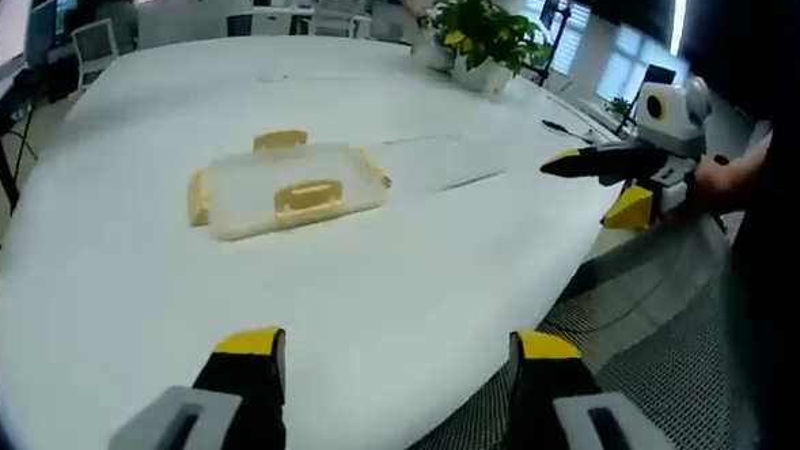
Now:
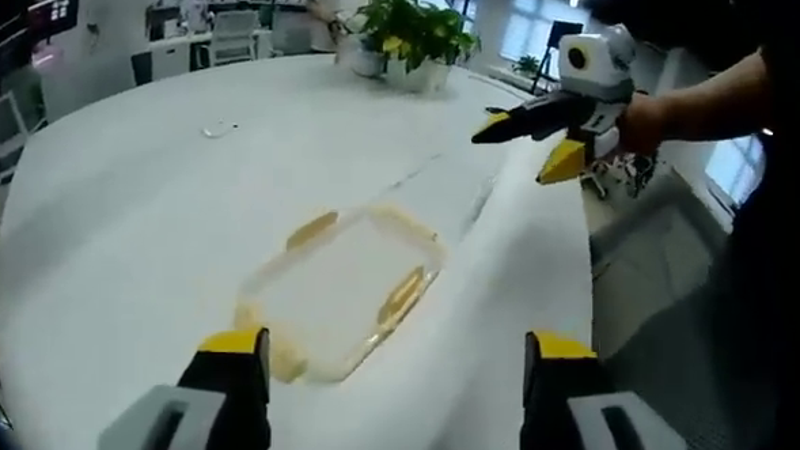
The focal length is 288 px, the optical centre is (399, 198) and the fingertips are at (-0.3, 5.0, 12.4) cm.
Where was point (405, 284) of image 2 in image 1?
[310, 186]
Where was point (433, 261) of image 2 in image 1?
[374, 198]
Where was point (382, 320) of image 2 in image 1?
[278, 207]
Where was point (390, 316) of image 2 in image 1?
[288, 209]
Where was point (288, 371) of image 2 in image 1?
[194, 212]
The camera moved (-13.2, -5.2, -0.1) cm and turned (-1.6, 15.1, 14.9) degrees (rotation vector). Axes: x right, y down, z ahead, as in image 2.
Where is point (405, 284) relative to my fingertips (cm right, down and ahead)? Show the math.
Match in image 1: (310, 186)
Lens distortion: small
With the camera's turn undone = (310, 186) rotated by (1.6, -15.1, -14.9) degrees = (217, 213)
Shift in x = 217 − 405 = -188 px
Pixels from centre = 217 − 399 = -182 px
Depth = (focal length × move right − pixels from centre × move ahead) / shift = (288 × (-13.2) − (-182) × (-0.1)) / (-188) = (-3801.6 − 18.2) / (-188) = -3819.8 / (-188) = 20.3 cm
Right of the camera ≈ 0.4 cm
Down from the camera ≈ 6.3 cm
From the fingertips = (right, down, depth) − fingertips = (0.4, 6.3, 20.3) − (-0.3, 5.0, 12.4) = (0.7, 1.3, 7.9) cm
Between the fingers? no
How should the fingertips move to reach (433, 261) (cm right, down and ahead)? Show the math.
Match in image 1: (374, 198)
Lens distortion: small
With the camera's turn undone = (374, 198) rotated by (1.6, -15.1, -14.9) degrees = (295, 207)
Shift in x = 295 − 433 = -138 px
Pixels from centre = 295 − 399 = -104 px
Depth = (focal length × move right − pixels from centre × move ahead) / shift = (288 × (-13.2) − (-104) × (-0.1)) / (-138) = (-3801.6 − 10.4) / (-138) = -3812 / (-138) = 27.6 cm
Right of the camera ≈ 3.3 cm
Down from the camera ≈ 6.2 cm
From the fingertips = (right, down, depth) − fingertips = (3.3, 6.2, 27.6) − (-0.3, 5.0, 12.4) = (3.6, 1.2, 15.2) cm
Between the fingers? no
